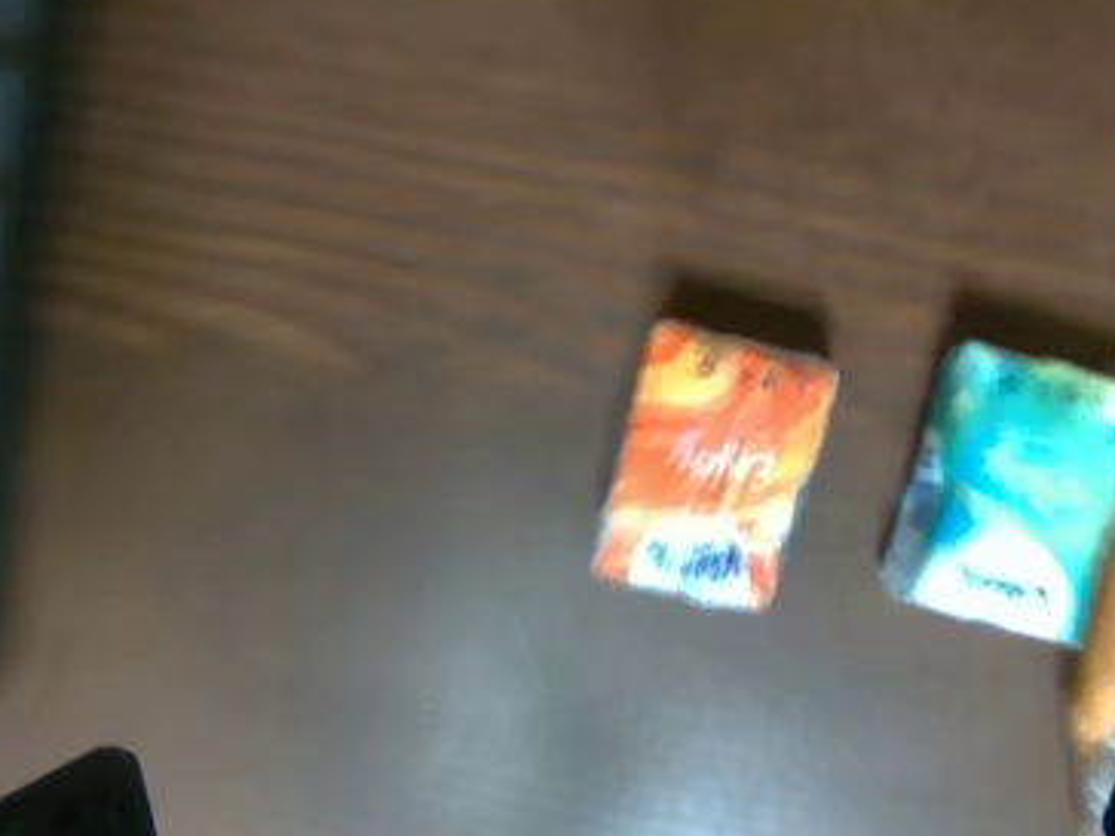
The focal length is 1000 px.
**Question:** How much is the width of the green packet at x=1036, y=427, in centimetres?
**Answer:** 5.3

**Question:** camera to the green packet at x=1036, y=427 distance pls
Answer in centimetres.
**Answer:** 26.2

